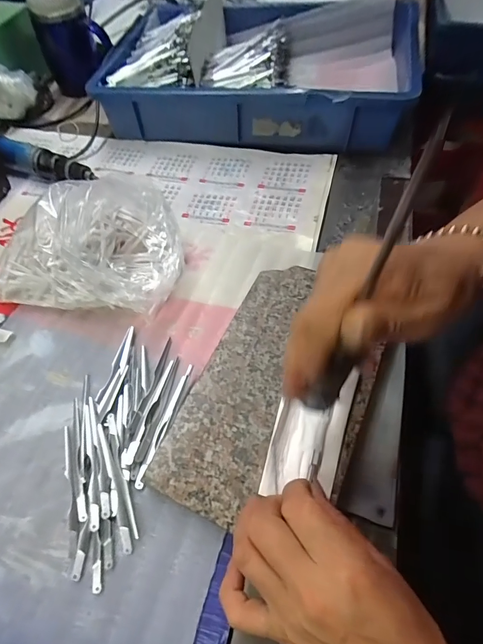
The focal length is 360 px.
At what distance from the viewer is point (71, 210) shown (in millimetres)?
355

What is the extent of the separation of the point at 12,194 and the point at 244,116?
0.35m

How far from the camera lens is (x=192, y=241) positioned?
0.44m

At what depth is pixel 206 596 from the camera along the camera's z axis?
23.0cm

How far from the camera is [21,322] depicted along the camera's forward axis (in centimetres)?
36.9

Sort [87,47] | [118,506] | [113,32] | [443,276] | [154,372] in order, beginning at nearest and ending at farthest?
[443,276] < [118,506] < [154,372] < [87,47] < [113,32]

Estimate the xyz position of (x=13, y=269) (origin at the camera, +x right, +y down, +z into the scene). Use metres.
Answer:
(-0.245, -0.055, 0.369)

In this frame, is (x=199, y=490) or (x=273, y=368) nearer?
(x=199, y=490)

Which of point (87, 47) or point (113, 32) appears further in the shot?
point (113, 32)

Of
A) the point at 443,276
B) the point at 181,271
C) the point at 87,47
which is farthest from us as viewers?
the point at 87,47

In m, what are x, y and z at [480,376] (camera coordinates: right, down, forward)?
(0.246, 0.060, 0.386)

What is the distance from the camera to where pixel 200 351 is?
345mm

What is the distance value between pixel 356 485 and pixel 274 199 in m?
0.35

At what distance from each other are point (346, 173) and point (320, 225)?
4.43 inches

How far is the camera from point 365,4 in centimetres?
60.4

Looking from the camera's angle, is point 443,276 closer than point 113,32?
Yes

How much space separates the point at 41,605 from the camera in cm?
22.6

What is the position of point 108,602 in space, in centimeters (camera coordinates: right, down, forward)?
(-9.4, 19.9, 22.7)

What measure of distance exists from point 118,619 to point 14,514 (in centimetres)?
12.0

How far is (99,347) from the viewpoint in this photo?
0.35m

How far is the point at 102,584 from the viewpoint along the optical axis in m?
0.23

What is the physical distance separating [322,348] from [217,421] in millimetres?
130

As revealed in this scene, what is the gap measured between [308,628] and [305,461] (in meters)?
0.10
